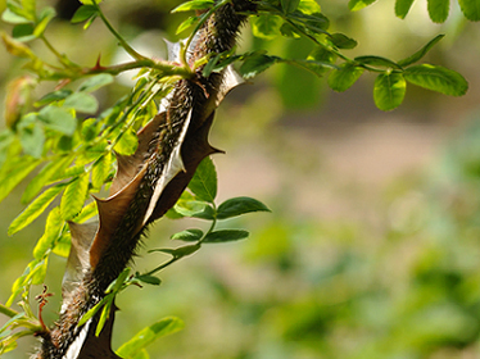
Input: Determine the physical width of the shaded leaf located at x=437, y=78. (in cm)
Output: Approx. 0.5 centimeters
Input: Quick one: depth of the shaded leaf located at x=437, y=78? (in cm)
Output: Approx. 24.8 centimeters
